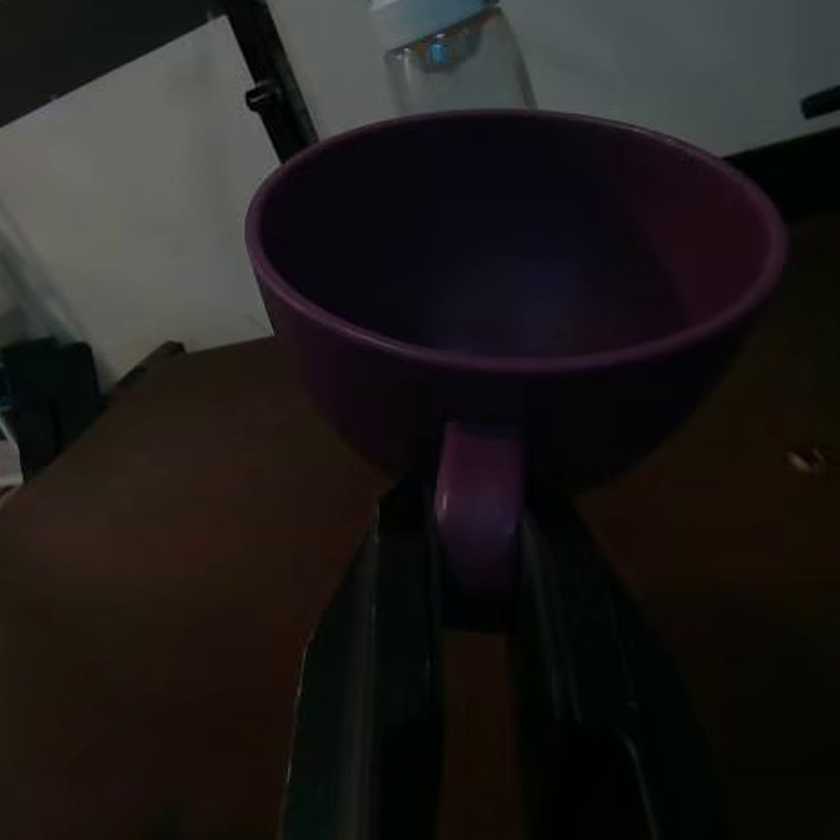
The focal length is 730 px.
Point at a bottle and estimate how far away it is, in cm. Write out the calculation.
Position in the image: (454, 56)
Endpoints: (384, 45), (513, 39)
Size in the image = sqrt((513 - 384)**2 + (45 - 39)**2) = 129 px
Actual size ~ 6.6 cm
Depth = focal length * actual size / size in the image = 730 * 6.6 / 129 = 37.3 cm
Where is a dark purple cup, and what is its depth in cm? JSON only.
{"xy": [509, 295], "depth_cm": 17.1}
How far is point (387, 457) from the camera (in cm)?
11.6
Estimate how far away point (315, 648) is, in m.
0.077
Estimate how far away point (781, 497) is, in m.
0.278
